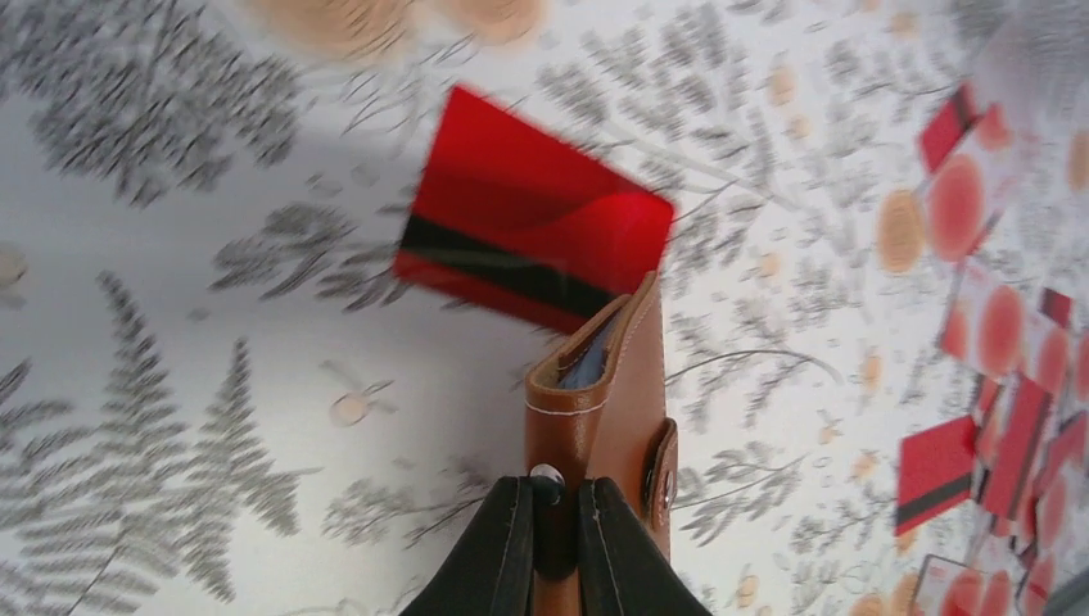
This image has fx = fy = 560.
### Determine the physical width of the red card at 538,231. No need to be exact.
about 0.05 meters

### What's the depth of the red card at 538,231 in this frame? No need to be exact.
about 0.16 meters

